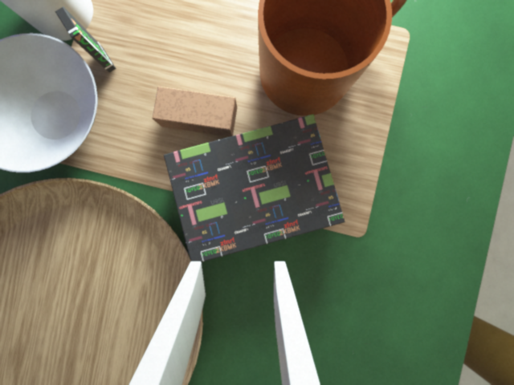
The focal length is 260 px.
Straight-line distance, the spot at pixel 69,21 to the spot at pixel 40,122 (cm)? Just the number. 10.5
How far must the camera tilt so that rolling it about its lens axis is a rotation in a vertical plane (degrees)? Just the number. 87
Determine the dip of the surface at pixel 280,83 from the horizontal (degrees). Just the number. 89
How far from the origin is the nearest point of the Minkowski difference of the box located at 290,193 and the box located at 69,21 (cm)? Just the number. 11.5
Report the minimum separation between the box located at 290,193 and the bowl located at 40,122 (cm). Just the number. 6.9
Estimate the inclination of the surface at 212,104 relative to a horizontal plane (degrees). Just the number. 0
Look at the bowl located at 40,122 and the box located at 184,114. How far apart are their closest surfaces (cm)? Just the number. 4.5
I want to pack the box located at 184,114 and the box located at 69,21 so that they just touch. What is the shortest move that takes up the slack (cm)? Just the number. 5.9
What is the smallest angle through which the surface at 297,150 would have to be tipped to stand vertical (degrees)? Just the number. 90
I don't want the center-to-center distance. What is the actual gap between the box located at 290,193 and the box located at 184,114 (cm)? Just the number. 1.0
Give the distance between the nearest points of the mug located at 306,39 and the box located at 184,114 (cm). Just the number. 3.0
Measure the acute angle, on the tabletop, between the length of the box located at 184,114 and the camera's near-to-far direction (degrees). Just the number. 77
